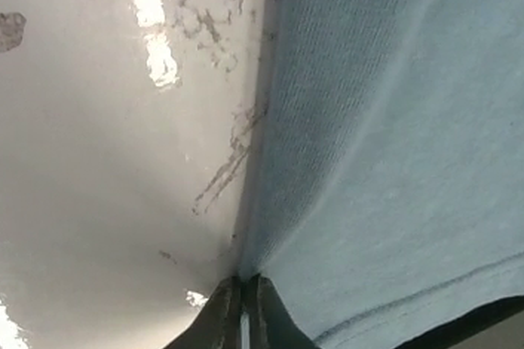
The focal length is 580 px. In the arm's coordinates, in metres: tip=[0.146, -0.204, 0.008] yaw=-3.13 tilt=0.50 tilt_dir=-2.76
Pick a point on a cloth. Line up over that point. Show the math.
Cloth: pixel (463, 83)
Where the gripper would land: (238, 285)
Error right in the picture ≈ 0.061 m
Error up in the picture ≈ 0.044 m
Picture right, in the arm's axes = (cos(yaw), sin(yaw)) = (cos(-3.13), sin(-3.13)) = (-1.000, -0.012)
Picture up, in the arm's axes = (-sin(yaw), cos(yaw)) = (0.012, -1.000)
Move = error right * picture right + error up * picture up = 0.061 * (-1.000, -0.012) + 0.044 * (0.012, -1.000) = (-0.060, -0.045) m
Goal = tip + move = (0.146, -0.204) + (-0.060, -0.045) = (0.086, -0.249) m
Distance to move = sqrt((-0.060)^2 + (-0.045)^2) = 0.075 m
Lined up before the move (within 0.02 m)? 0.075 >= 0.02, so no
